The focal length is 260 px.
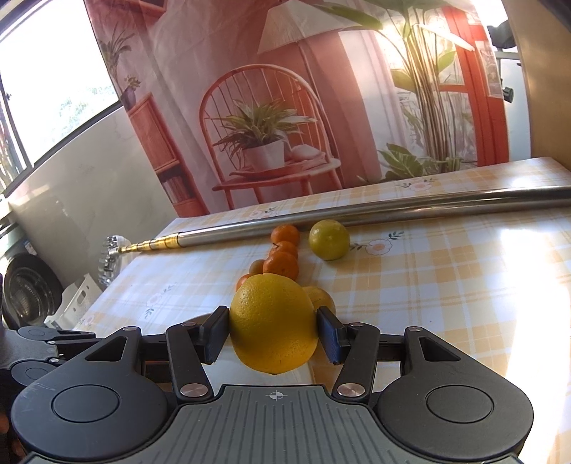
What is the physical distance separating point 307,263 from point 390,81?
533 millimetres

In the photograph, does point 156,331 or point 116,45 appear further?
point 116,45

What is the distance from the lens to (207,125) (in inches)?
31.43

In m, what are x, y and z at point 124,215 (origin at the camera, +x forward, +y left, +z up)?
(1.253, 0.783, 0.187)

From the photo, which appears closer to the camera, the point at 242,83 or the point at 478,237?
the point at 478,237

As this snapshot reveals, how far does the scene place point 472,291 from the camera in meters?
0.188

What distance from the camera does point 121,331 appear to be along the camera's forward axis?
0.082 m

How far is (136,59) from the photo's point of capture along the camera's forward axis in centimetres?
70.6

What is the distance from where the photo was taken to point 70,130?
111.2 cm

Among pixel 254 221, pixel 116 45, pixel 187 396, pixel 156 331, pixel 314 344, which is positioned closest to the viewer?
pixel 187 396

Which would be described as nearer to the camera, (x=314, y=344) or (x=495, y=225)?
(x=314, y=344)

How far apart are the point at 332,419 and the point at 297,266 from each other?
0.793 feet

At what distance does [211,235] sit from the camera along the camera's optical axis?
44.7 cm

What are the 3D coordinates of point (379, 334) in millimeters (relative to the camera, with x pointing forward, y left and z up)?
(87, -38, -30)

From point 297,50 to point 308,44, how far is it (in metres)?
0.036

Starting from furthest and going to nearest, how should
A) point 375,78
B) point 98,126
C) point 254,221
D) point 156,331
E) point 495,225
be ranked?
point 98,126 > point 375,78 > point 254,221 > point 156,331 > point 495,225

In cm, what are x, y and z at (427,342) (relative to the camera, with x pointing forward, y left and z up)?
(7.8, -5.3, -3.2)

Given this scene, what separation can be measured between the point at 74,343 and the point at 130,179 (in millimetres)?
1243

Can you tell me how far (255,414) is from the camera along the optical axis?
5.1 cm

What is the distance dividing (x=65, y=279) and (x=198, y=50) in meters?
1.384

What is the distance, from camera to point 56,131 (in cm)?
111.0

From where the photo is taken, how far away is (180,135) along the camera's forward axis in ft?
2.820

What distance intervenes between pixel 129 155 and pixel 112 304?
103.0 centimetres
